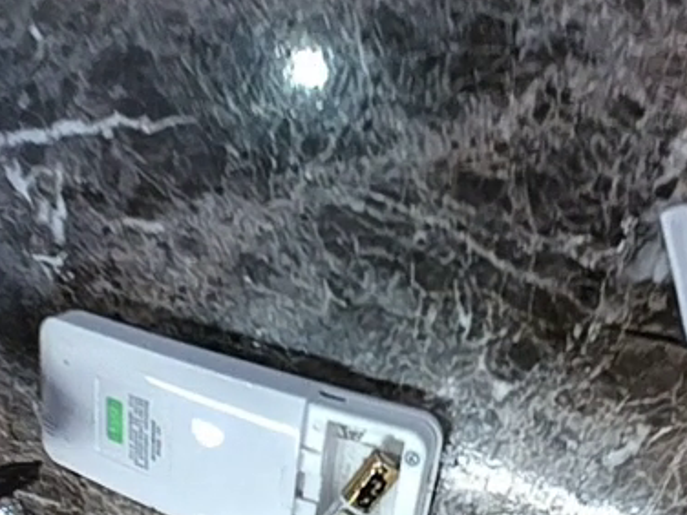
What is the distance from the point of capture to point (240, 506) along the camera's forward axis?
172 millimetres

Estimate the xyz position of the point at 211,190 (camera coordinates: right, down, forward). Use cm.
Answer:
(-4.0, -2.0, 18.6)

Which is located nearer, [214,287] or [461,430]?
[461,430]

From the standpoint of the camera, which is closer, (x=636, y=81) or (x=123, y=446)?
(x=636, y=81)

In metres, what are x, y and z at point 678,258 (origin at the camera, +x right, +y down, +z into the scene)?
(0.079, 0.000, 0.133)

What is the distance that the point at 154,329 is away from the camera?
19.9 centimetres

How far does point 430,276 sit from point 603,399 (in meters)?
0.056

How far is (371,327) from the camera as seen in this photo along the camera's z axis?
17.1 centimetres

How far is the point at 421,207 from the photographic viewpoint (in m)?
0.163

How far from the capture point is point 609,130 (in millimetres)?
144

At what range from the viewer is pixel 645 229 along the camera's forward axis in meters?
0.142

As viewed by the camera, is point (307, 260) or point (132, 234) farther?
point (132, 234)

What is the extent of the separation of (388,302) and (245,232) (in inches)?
1.87

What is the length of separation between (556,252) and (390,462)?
2.75 inches

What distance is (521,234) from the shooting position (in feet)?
0.505

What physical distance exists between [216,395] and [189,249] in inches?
1.85

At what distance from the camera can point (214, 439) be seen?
17.3cm

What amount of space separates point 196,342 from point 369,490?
0.238 ft

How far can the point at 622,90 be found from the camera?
142 millimetres

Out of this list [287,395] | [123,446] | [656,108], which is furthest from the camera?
[123,446]

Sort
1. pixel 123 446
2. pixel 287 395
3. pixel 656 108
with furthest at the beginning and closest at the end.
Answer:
pixel 123 446 > pixel 287 395 > pixel 656 108

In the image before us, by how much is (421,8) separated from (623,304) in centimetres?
9.4

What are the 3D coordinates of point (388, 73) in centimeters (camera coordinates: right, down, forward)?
(1.1, -4.9, 16.3)
